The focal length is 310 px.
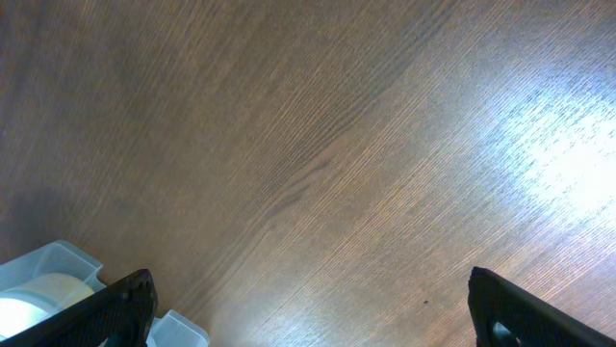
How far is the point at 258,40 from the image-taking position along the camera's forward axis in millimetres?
293

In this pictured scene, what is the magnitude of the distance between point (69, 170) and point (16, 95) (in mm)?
95

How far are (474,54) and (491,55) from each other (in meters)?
0.015

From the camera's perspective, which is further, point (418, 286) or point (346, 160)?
point (418, 286)

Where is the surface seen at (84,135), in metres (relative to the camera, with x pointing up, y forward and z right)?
(0.041, 0.345, -0.247)

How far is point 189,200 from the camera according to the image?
1.160 ft

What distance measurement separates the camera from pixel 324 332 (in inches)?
15.16

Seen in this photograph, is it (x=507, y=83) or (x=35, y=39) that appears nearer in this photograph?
(x=507, y=83)

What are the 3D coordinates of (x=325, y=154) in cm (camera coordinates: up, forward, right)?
(1.8, 31.8, 2.1)

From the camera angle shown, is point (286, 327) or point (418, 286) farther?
point (286, 327)

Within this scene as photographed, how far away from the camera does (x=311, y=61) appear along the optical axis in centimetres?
29.3

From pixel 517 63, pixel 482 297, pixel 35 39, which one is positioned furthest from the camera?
pixel 35 39

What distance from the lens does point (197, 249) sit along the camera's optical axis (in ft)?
1.218

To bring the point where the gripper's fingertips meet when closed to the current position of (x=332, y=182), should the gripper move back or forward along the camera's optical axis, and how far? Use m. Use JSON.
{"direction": "forward", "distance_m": 0.231}

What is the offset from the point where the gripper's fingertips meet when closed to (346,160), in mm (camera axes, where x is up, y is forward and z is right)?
(47, 222, 42)

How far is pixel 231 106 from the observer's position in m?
0.315

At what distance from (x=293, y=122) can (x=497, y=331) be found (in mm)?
258

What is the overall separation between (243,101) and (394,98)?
0.483 feet

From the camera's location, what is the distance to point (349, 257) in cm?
35.0

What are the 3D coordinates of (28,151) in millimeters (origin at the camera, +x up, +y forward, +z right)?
(24, 361, -323)

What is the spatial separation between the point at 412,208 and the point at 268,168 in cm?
15.6

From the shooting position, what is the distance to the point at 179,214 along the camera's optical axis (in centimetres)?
36.0

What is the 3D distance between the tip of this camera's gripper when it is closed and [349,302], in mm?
302

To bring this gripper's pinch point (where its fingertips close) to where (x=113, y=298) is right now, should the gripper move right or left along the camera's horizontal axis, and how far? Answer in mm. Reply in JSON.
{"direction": "left", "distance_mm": 49}

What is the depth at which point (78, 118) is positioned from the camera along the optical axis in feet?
1.116

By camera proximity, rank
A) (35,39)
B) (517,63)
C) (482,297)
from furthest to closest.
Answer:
(35,39), (517,63), (482,297)

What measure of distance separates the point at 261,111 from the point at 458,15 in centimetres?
19.7
